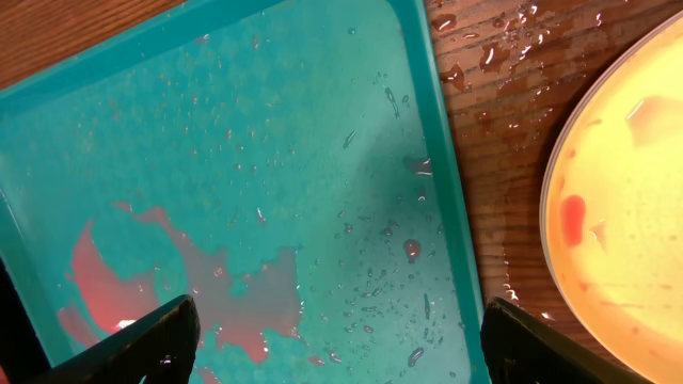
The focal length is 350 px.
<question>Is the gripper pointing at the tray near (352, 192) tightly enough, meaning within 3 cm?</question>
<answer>Yep.</answer>
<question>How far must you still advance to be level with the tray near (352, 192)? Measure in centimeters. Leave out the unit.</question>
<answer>11.9</answer>
